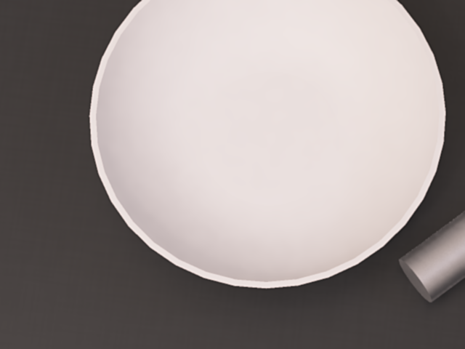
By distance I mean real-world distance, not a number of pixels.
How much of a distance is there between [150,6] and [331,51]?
0.323ft

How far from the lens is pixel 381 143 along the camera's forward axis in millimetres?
1037

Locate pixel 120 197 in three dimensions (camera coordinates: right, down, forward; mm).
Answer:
(-56, 11, 1006)

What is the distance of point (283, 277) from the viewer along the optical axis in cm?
99.6

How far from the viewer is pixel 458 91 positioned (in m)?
1.053

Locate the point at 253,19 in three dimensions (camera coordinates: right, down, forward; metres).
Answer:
(0.011, -0.081, 1.056)

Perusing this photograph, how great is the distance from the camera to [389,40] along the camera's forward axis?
1035 mm

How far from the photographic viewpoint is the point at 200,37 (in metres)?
1.054

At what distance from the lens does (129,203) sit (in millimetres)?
1011

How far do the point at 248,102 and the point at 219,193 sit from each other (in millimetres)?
51

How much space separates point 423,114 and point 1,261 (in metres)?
0.229

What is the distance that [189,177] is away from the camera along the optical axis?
1.043 m

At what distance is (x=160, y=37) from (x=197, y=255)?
0.389 ft

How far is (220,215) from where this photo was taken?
1.037 meters

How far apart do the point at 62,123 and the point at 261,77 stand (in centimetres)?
10.7

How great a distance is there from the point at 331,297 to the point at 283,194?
0.193 feet

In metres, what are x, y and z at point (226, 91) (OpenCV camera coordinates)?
(-0.003, -0.043, 1.056)

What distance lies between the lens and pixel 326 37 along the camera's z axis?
3.456 ft
